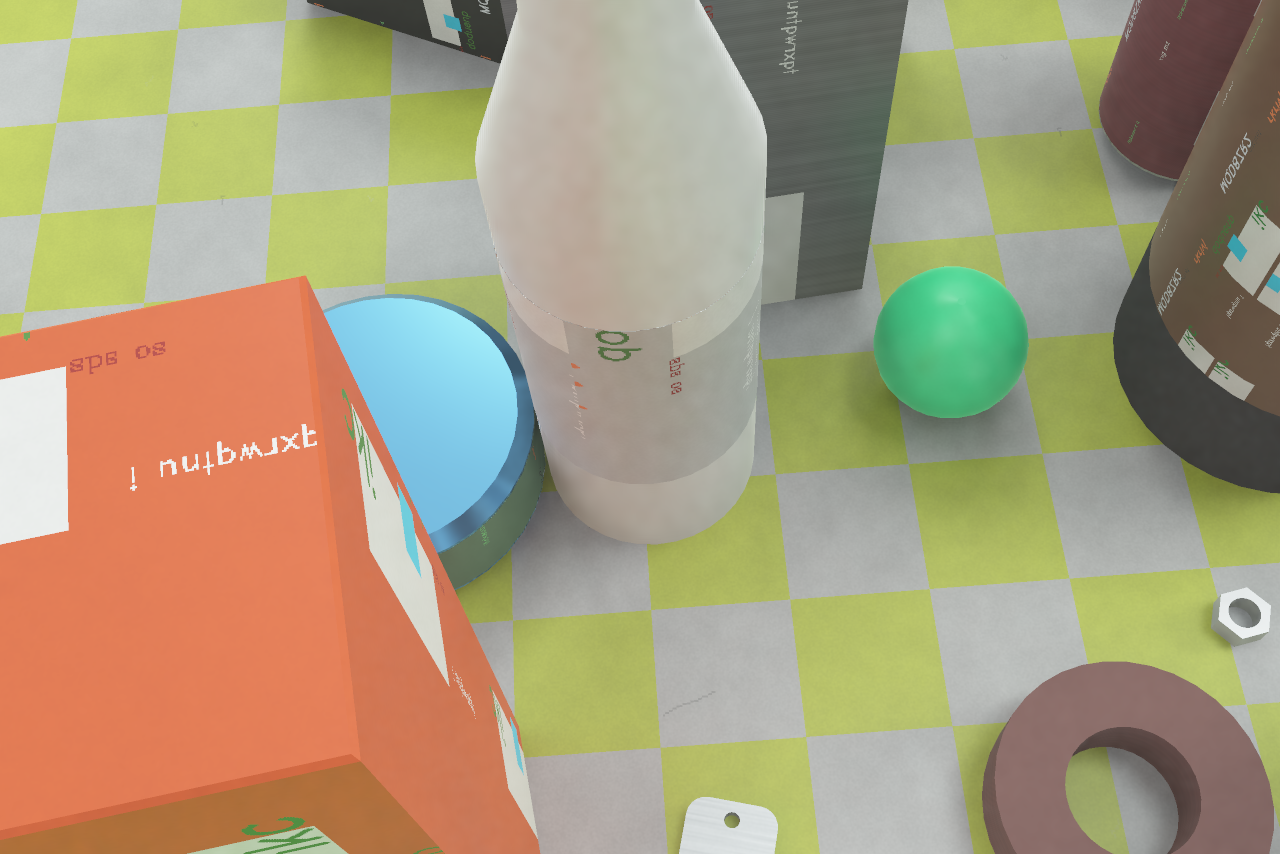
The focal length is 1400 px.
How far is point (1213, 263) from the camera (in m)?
0.34
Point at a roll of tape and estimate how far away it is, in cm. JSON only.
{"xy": [1143, 727], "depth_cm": 34.4}
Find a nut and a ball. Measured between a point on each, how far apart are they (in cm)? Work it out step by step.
Nut: pixel (1247, 604), depth: about 37.3 cm
Ball: pixel (951, 342), depth: about 37.4 cm
Offset in the image plane: about 10.6 cm
Depth offset = 37.4 - 37.3 = 0.1 cm
Distance = sqrt(offset in the image plane^2 + depth offset^2) = sqrt(10.6^2 + 0.1^2) = 10.6 cm
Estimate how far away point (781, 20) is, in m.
0.32
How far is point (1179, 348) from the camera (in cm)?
37.0
